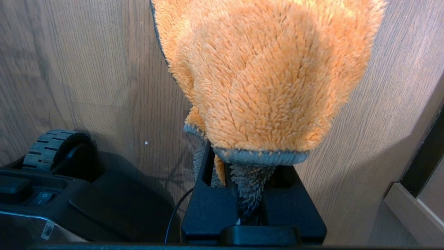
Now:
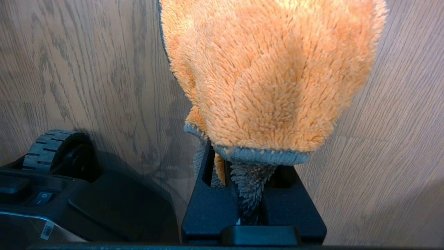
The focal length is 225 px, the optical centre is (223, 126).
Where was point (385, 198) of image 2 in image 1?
[310, 185]
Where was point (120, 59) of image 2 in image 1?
[20, 41]
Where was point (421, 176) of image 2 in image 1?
[342, 162]
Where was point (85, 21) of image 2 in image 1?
out of view
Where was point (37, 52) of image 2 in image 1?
out of view
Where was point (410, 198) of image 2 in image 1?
[335, 185]
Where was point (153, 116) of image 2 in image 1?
[64, 101]
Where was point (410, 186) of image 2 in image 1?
[333, 173]
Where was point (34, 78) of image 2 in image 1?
out of view
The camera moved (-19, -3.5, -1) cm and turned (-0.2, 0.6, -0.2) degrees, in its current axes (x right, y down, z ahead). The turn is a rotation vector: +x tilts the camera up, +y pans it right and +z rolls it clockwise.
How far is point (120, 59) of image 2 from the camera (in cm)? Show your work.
Same point in image 1: (20, 41)
Lens distortion: small
Without the rotation = (20, 41) rotated by (0.2, -0.6, 0.2) degrees = (16, 39)
Parallax in x = 16 − 120 = -104 px
Pixels from centre = 16 − 223 = -207 px
Depth = (focal length × move right − pixels from centre × move ahead) ÷ parallax = (225 × (-19) − (-207) × (-1)) ÷ (-104) = (-4275 − 207) ÷ (-104) = -4482 ÷ (-104) = 43.1 cm
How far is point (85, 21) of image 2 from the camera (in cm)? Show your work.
Same point in image 1: out of view, so can't triangulate
Depth ≈ 39.7 cm
